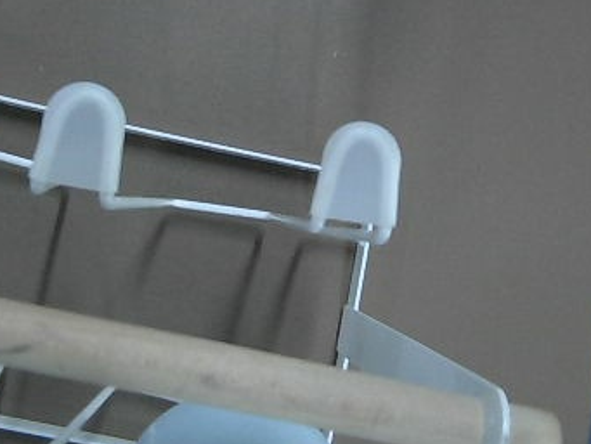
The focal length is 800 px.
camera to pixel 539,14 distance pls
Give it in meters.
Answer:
0.370 meters
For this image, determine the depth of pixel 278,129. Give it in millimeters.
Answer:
351 millimeters
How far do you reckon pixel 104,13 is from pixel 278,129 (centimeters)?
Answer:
9.1 centimeters
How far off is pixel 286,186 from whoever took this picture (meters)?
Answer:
0.350 meters
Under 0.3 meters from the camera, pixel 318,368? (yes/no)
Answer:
yes
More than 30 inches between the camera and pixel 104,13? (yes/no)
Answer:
no
